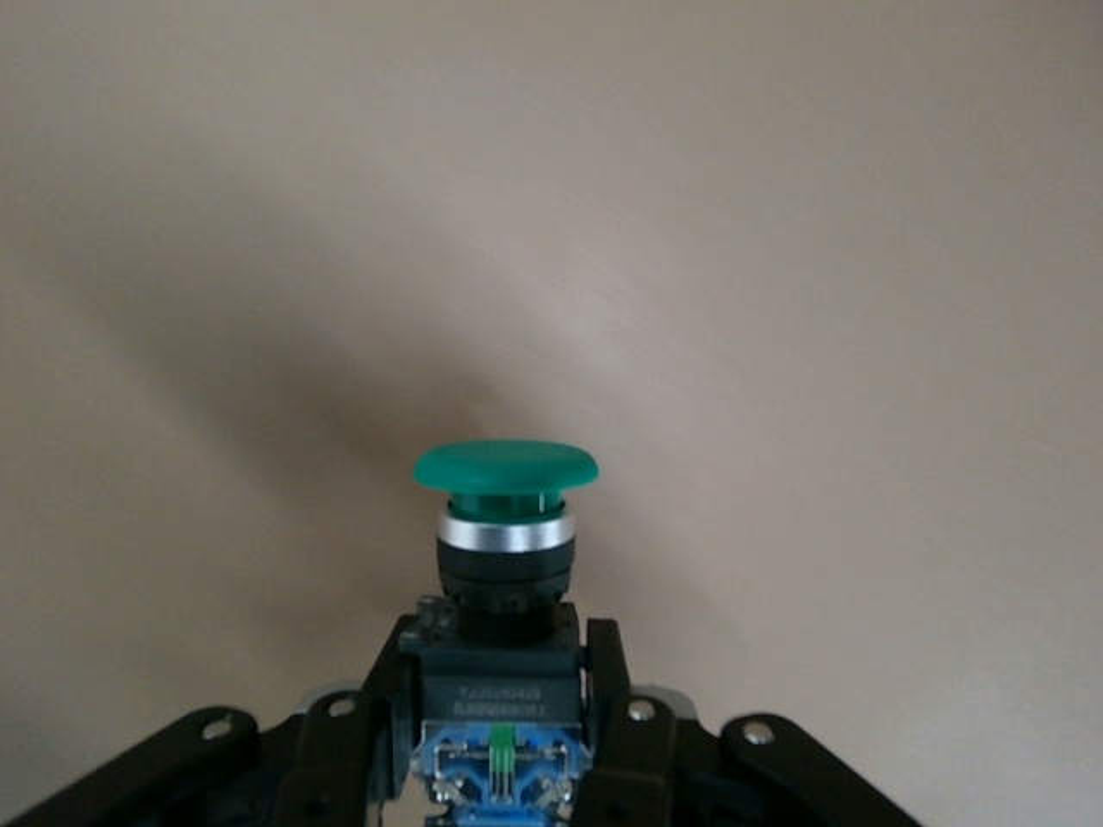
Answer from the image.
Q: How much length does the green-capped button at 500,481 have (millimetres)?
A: 37 mm
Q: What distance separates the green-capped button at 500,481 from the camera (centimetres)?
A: 13.2 cm
